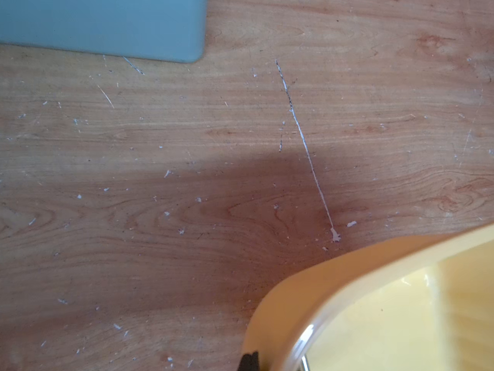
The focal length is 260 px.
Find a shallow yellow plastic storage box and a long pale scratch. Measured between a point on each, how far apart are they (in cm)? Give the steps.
Shallow yellow plastic storage box: pixel (437, 328), depth ≈ 17.6 cm
Long pale scratch: pixel (334, 235), depth ≈ 24.0 cm
Difference in the image plane ≈ 7.7 cm
Depth difference = 24.0 - 17.6 = 6.4 cm
Straight-line distance = sqrt(difference in the image plane^2 + depth difference^2) = sqrt(7.7^2 + 6.4^2) = 10.0 cm
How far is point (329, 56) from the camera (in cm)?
27.7
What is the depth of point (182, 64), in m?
0.24
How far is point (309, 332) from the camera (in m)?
0.07
